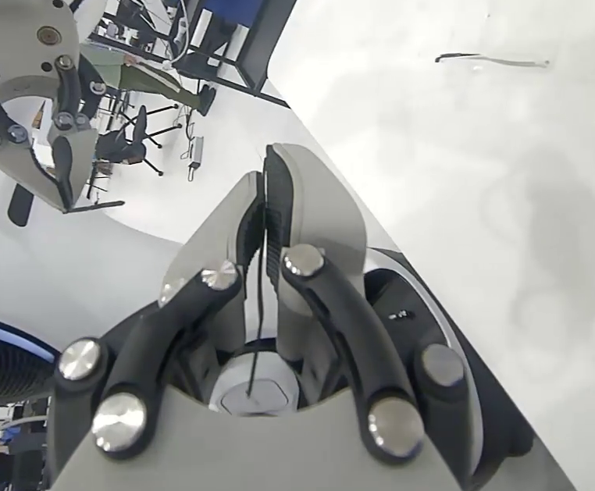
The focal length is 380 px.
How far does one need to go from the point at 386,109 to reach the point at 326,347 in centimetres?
46.7

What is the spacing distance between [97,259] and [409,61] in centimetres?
45.9

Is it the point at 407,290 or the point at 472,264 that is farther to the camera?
the point at 407,290

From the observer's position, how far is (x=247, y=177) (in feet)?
0.385

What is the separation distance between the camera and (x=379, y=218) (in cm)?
48.0

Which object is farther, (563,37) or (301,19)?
(301,19)

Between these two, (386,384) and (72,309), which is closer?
(386,384)

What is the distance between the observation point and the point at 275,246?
11.7 centimetres

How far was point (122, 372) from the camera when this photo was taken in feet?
0.222

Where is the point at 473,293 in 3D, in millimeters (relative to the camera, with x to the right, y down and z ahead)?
(167, 42, 381)

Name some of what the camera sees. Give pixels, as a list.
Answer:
- loose tie (491, 59)
- black strip (98, 205)
- zip tie (261, 304)

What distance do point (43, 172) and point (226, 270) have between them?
156mm

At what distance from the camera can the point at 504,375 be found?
353 millimetres

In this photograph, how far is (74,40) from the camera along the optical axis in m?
0.177

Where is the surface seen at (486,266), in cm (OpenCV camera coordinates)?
(17.7, 1.7, 37.2)

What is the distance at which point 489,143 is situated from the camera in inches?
14.81

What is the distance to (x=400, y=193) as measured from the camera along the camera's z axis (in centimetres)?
45.8

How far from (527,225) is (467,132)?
113 millimetres
